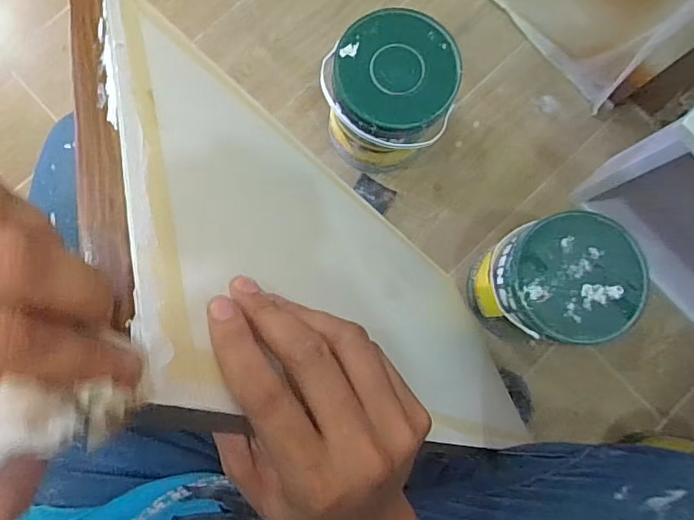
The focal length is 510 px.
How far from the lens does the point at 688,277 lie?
88.9 centimetres

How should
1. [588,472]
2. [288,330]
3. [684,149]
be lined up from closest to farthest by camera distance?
[288,330], [588,472], [684,149]

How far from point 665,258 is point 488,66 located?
445 millimetres

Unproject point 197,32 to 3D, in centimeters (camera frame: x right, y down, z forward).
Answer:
(-26.4, -40.0, 87.6)

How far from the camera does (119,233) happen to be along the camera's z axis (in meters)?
0.197

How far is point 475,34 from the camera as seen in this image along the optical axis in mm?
905

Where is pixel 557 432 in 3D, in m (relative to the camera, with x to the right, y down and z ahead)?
(0.339, 0.279, 0.855)

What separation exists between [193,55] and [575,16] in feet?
2.317

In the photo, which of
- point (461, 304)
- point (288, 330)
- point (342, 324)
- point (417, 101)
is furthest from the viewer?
point (461, 304)

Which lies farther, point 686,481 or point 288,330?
point 686,481

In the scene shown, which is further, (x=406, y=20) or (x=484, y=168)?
(x=484, y=168)

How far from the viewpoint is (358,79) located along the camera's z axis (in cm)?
69.3

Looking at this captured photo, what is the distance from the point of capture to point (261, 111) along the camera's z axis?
0.425 metres

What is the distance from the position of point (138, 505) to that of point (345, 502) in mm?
260

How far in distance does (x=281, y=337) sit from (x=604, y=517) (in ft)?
0.978

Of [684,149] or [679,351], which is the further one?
[679,351]

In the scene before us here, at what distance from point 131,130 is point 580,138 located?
2.800 feet

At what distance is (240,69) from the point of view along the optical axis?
0.884 m

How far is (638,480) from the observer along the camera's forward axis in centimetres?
37.9

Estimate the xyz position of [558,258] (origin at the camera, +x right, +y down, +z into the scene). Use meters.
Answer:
(0.270, -0.002, 0.680)

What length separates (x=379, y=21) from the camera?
69.4 cm

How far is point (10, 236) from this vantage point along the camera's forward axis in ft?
0.401

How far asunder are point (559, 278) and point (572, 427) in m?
0.311
